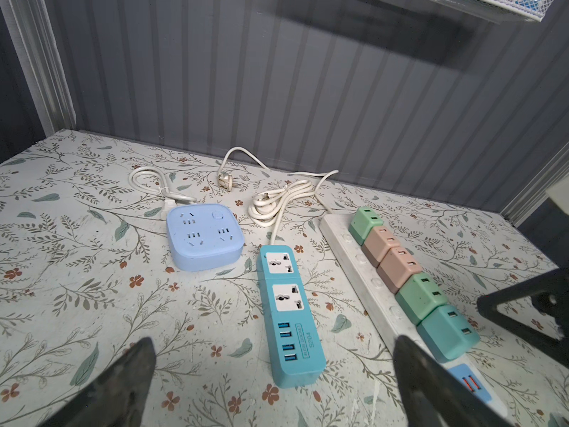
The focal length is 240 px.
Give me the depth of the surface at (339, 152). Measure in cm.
61 centimetres

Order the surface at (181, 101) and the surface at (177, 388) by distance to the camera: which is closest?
the surface at (177, 388)

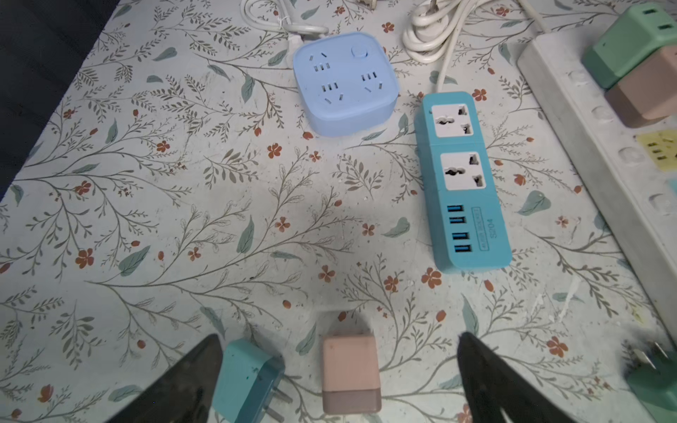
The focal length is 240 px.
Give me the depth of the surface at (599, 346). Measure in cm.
19 centimetres

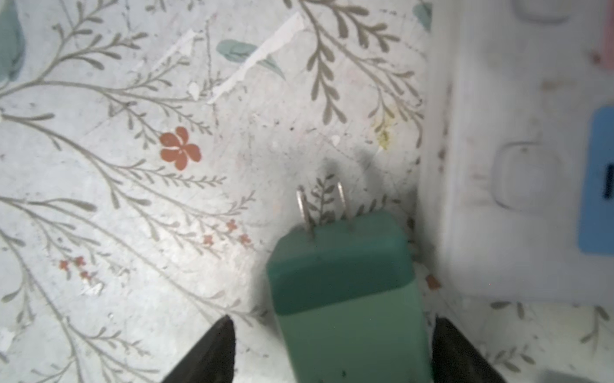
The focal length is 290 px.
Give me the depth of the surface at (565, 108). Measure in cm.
6 centimetres

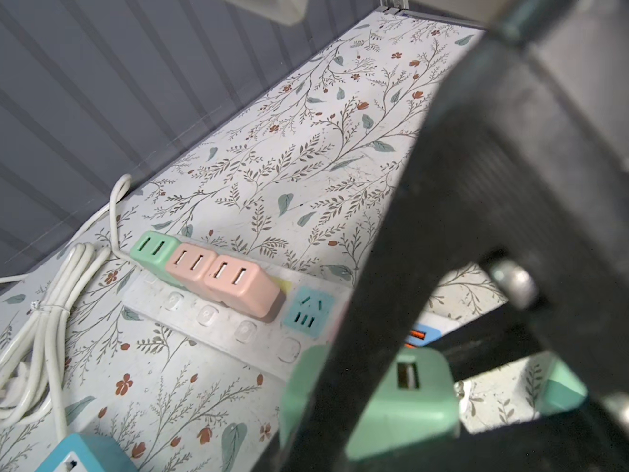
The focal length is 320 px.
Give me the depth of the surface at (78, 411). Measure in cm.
31 centimetres

